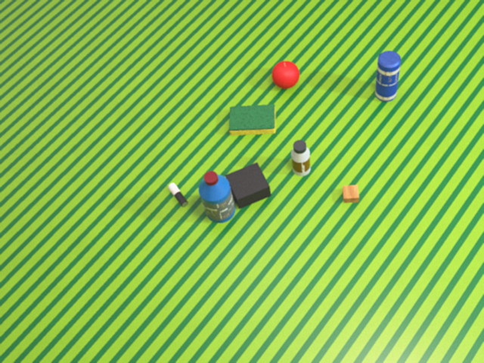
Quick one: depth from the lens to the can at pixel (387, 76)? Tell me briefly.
Approximately 1.53 m.
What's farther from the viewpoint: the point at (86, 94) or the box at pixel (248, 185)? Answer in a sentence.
That would be the point at (86, 94).
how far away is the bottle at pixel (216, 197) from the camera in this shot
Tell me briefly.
Around 1.40 m.
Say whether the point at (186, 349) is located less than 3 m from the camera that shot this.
Yep
